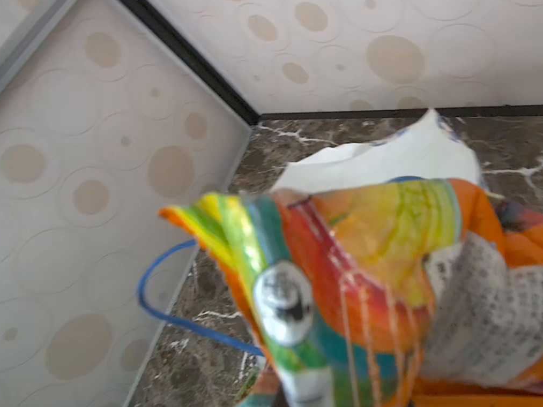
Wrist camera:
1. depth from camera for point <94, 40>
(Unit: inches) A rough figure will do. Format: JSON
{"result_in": 27}
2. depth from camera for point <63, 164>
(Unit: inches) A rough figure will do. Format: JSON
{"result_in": 27}
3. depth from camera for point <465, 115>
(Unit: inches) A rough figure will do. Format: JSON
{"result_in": 23}
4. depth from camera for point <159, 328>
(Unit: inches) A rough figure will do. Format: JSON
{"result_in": 33}
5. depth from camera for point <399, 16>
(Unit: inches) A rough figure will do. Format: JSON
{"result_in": 20}
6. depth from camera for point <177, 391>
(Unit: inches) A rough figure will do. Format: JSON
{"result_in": 27}
